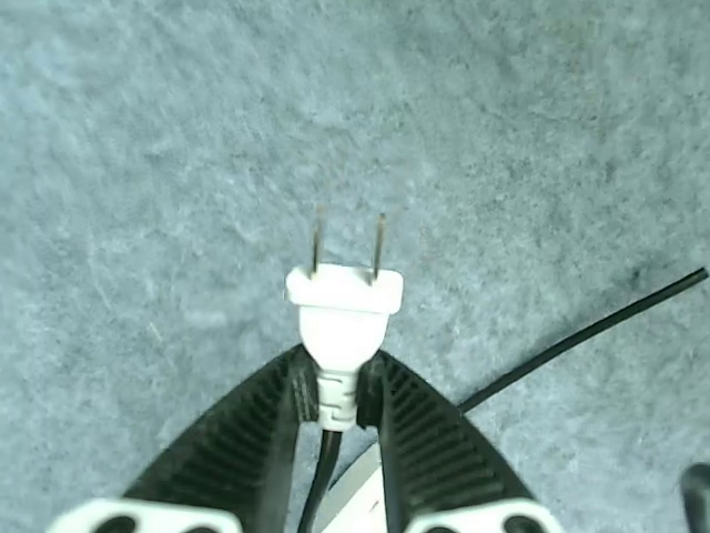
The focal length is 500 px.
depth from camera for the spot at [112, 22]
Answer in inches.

approximately 6.4 inches

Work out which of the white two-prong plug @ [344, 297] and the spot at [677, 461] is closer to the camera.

the white two-prong plug @ [344, 297]

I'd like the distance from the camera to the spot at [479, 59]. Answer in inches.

approximately 6.7 inches

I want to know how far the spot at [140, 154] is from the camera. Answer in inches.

approximately 6.8 inches

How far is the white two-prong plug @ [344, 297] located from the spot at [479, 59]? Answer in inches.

approximately 4.4 inches

